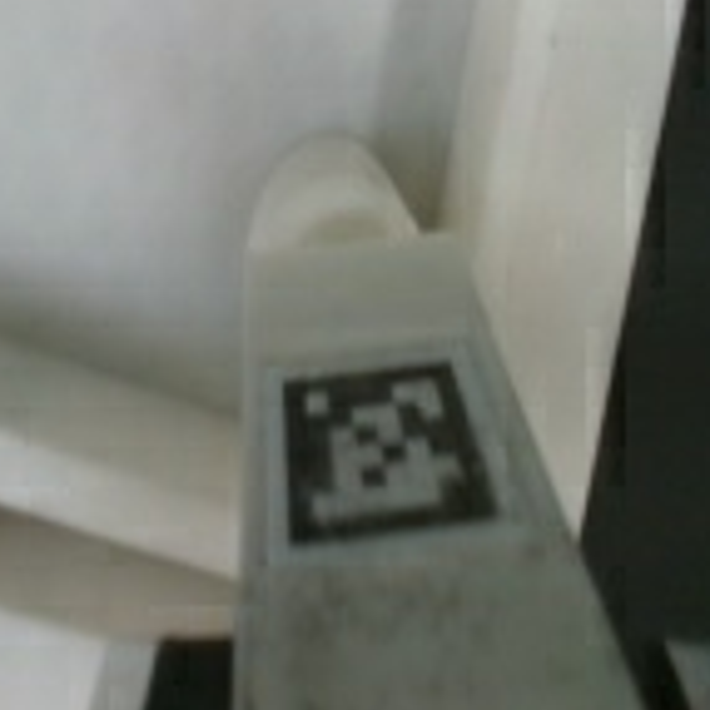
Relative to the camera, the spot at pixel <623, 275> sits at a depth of 0.132 m.
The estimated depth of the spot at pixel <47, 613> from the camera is 0.130 m.
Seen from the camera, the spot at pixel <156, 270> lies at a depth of 0.149 m.
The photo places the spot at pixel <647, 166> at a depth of 0.130 m.
